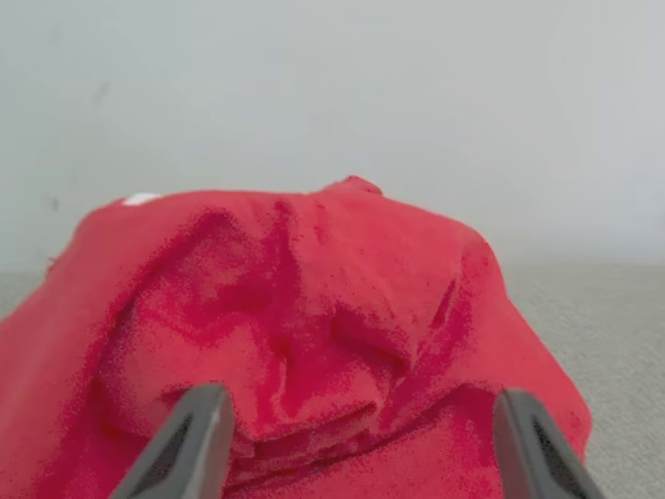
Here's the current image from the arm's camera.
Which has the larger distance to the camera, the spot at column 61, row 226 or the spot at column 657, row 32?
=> the spot at column 657, row 32
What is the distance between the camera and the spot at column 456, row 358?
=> 17.2 centimetres
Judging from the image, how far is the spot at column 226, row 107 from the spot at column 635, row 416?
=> 38.3 centimetres
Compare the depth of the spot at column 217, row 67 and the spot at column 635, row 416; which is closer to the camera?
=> the spot at column 635, row 416
